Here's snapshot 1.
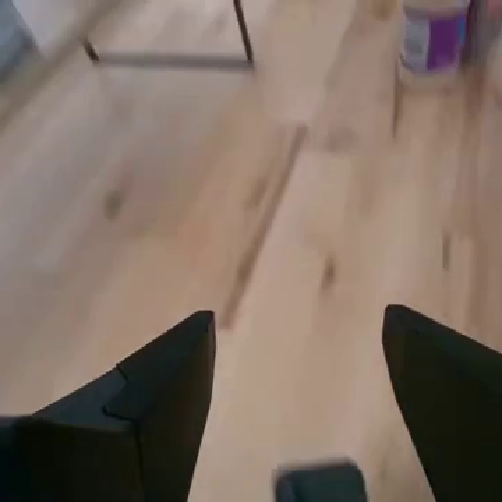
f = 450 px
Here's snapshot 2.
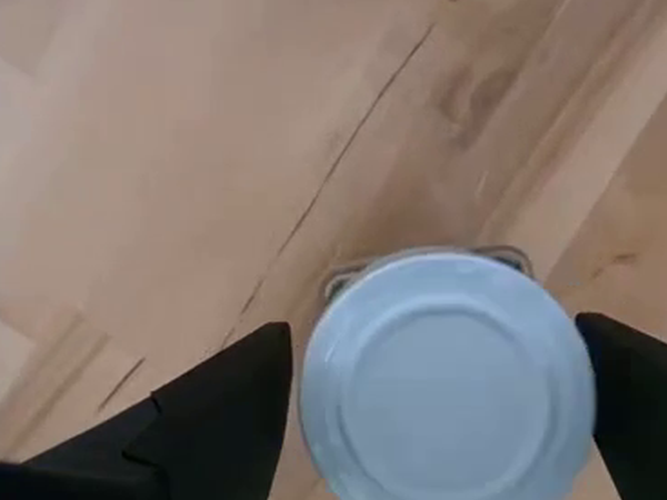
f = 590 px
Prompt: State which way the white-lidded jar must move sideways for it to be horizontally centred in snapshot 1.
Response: Left

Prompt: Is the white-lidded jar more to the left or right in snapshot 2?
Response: Right

